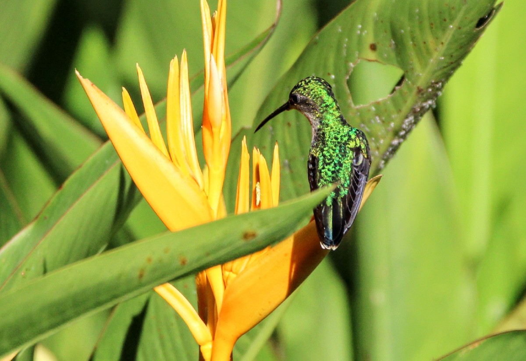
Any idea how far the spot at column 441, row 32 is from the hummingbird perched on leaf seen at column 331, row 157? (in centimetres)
~8.0 cm
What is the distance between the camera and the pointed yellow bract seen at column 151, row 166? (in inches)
~12.2 in
